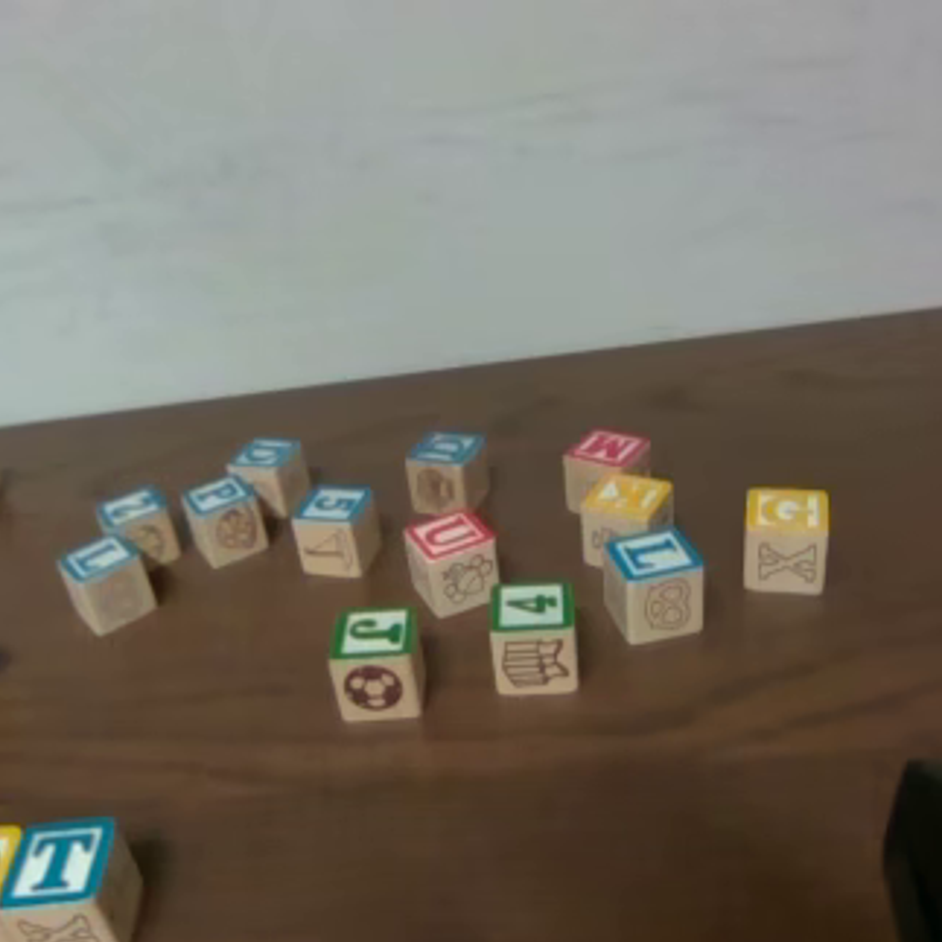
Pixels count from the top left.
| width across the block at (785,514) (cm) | 2.9 |
